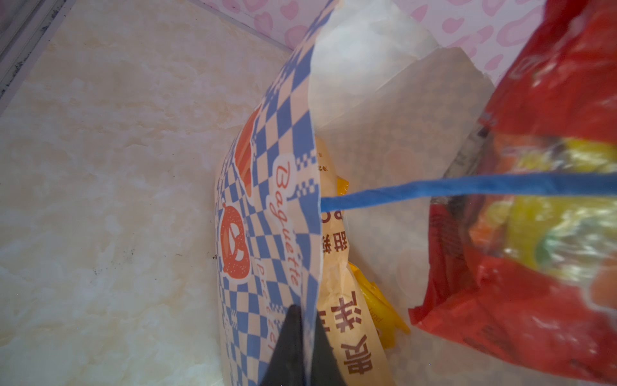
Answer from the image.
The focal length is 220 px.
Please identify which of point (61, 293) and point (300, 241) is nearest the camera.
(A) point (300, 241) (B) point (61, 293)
A
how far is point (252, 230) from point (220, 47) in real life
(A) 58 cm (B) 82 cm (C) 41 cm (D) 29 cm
C
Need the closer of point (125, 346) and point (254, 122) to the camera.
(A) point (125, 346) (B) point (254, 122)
B
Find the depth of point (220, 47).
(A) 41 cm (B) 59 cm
A
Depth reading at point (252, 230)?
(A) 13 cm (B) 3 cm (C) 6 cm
A
